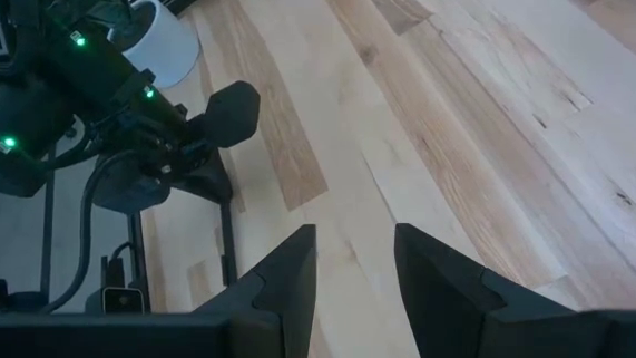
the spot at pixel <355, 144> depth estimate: 34.9 centimetres
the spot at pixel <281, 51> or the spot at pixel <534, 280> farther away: the spot at pixel <281, 51>
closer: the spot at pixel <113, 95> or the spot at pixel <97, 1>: the spot at pixel <113, 95>
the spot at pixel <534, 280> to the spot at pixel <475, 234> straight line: 4.9 centimetres
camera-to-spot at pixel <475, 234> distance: 27.6 centimetres
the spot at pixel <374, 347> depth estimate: 27.8 centimetres
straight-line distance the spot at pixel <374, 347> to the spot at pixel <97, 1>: 45.5 centimetres
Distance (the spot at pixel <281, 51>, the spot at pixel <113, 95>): 23.1 centimetres
